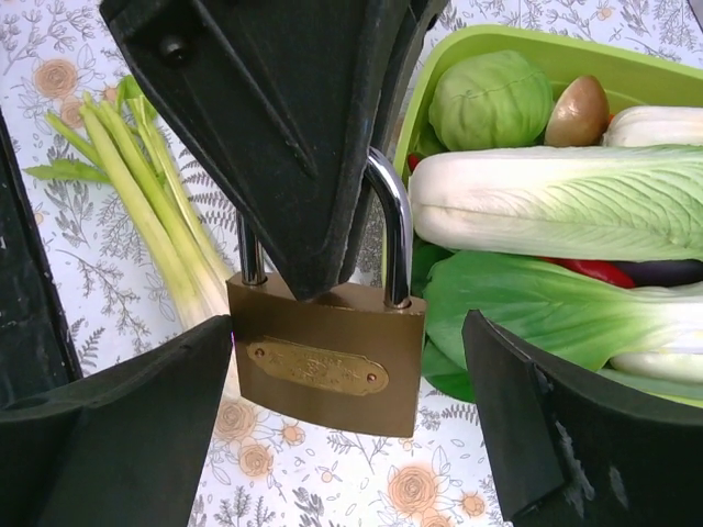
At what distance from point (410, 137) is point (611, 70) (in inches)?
7.72

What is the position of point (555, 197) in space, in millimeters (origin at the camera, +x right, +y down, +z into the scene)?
(127, -44, 268)

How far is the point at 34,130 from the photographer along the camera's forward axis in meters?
0.40

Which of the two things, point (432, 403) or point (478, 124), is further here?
point (432, 403)

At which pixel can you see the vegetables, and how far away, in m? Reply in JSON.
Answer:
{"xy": [570, 203], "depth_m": 0.266}

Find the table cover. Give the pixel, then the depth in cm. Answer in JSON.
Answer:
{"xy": [330, 494], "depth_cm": 37.4}

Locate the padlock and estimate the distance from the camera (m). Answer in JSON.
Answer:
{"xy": [325, 368], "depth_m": 0.134}

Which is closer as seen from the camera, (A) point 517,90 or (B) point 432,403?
(A) point 517,90

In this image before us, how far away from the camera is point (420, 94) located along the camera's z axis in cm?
34.1

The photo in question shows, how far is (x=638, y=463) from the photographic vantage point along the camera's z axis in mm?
60

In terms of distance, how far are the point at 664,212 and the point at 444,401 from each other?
230 millimetres

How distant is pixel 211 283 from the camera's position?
1.162 feet

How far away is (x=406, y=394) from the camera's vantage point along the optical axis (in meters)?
0.13

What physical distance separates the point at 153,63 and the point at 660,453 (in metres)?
0.12

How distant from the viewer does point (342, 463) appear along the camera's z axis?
0.38m

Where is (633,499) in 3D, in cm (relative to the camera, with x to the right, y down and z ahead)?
(4.2, 3.4, 6.3)

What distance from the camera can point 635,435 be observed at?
6.0 cm

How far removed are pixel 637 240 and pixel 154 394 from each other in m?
0.29

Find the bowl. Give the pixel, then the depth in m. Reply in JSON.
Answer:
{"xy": [516, 45], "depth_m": 0.360}

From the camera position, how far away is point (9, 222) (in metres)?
0.39

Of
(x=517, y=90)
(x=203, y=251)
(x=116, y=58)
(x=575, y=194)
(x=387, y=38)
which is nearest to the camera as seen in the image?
(x=387, y=38)
